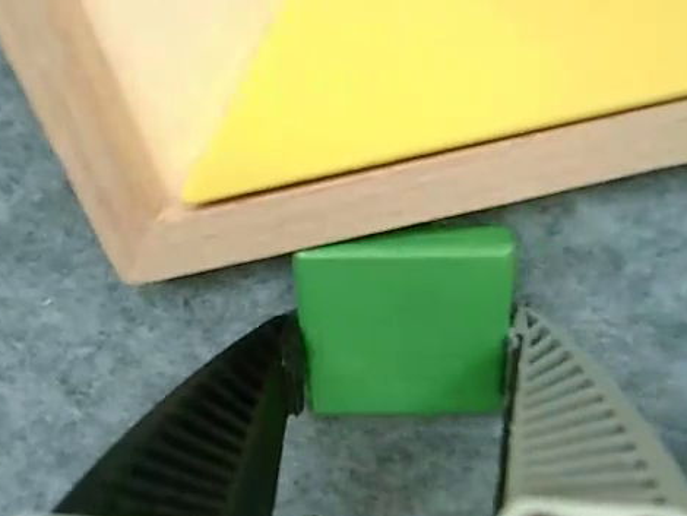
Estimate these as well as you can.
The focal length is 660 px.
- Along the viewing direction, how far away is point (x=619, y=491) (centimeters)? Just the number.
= 8.0
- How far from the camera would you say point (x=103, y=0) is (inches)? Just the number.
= 3.5
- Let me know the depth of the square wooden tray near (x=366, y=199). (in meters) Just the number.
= 0.100
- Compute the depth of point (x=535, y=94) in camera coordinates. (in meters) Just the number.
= 0.090
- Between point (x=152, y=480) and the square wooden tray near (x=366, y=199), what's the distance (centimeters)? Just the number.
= 4.9
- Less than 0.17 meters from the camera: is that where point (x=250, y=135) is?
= Yes.
